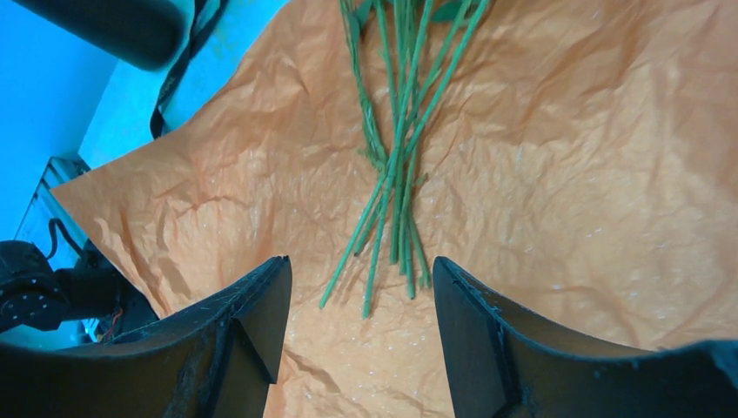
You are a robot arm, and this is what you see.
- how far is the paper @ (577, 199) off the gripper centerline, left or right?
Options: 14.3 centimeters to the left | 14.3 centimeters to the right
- 14.3 centimeters to the right
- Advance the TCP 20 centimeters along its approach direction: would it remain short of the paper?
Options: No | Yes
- No
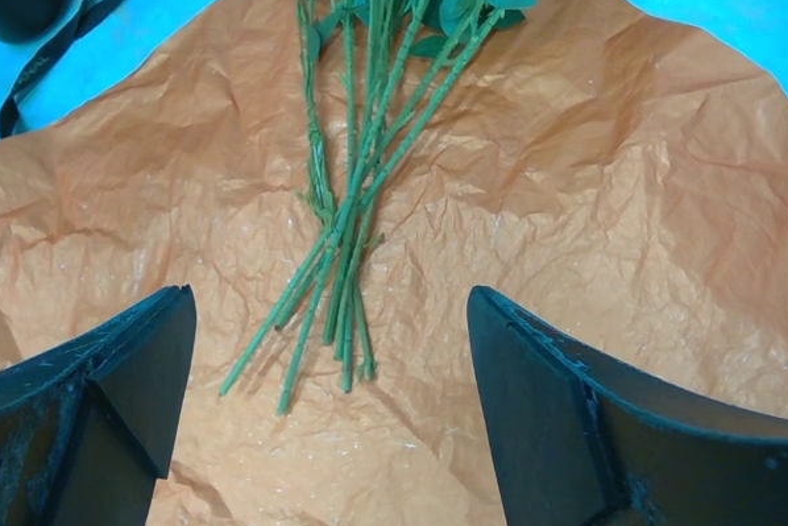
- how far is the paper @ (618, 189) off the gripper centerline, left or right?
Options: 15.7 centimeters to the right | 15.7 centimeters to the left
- 15.7 centimeters to the right
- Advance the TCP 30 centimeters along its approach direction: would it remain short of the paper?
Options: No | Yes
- No
